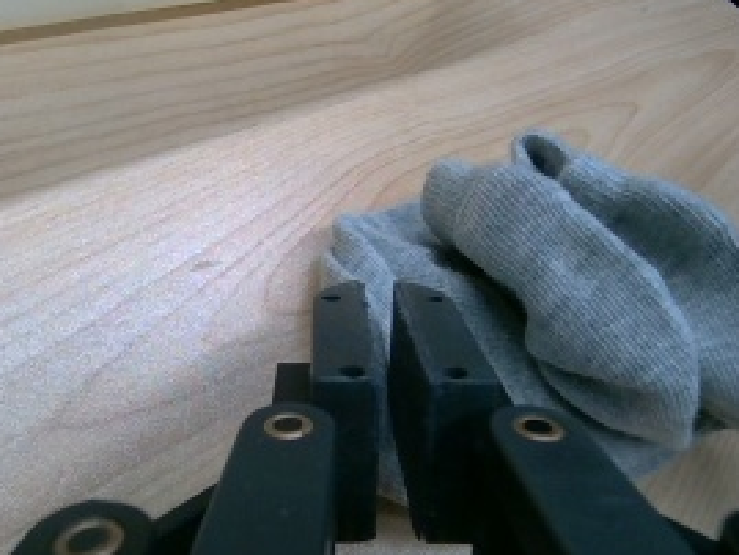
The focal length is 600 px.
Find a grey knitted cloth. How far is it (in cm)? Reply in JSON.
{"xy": [644, 328], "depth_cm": 9.3}
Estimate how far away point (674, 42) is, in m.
0.31
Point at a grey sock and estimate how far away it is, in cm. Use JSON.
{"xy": [608, 333], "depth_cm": 9.5}
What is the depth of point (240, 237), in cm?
13.1
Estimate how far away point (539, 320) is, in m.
0.10
